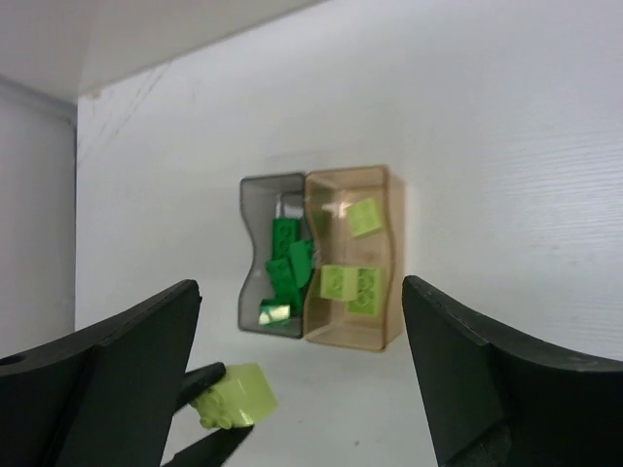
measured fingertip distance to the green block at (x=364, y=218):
24 cm
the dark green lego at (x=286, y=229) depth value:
44 cm
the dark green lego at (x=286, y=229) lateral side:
Left
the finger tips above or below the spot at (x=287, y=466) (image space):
Above
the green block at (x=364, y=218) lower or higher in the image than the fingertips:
Higher
